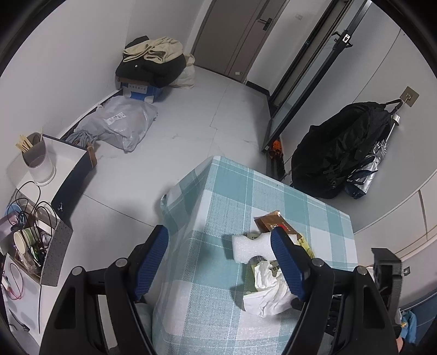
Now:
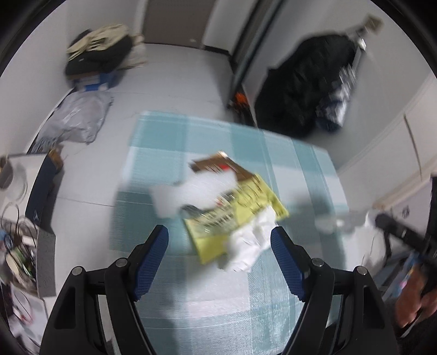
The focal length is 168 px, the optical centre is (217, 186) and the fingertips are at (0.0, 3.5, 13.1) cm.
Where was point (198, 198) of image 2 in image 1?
[269, 252]
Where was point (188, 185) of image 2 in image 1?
[263, 241]
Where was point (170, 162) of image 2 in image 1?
[238, 213]
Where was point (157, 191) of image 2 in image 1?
[237, 240]
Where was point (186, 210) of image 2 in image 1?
[254, 258]
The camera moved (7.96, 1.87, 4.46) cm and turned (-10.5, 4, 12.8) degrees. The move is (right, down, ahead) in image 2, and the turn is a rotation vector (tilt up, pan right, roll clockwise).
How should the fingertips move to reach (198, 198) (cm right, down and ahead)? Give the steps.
Same point in image 1: (269, 252)
Lens distortion: too large to triangulate
Depth by eye ≈ 16.1 cm
Right of the camera = (x - centre x) · depth / focal length = (198 - 217) · 16.1 / 168 = -1.8 cm
Down from the camera = (y - centre y) · depth / focal length = (198 - 186) · 16.1 / 168 = 1.2 cm
Offset = (right, down, depth) - fingertips = (-1.8, 1.2, 16.1) - (0.0, 3.5, 13.1) = (-1.8, -2.3, 3.0) cm
Is that point where the fingertips would close? no
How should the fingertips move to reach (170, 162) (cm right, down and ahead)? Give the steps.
Same point in image 1: (238, 213)
Lens distortion: small
Without the rotation = (238, 213) rotated by (10.5, -4, -12.8) degrees = (228, 178)
Shift in x = 228 - 170 = 58 px
Pixels from centre = 228 - 217 = 11 px
Depth = (focal length · move right - pixels from centre · move ahead) / shift = (168 · 7.96 - 11 · 4.46) / 58 = (1337.28 - 49.06) / 58 = 1288.22 / 58 = 22.2 cm
Right of the camera ≈ -6.4 cm
Down from the camera ≈ -3.3 cm
Offset = (right, down, depth) - fingertips = (-6.4, -3.3, 22.2) - (0.0, 3.5, 13.1) = (-6.4, -6.8, 9.1) cm
Is that point where the fingertips would close? no
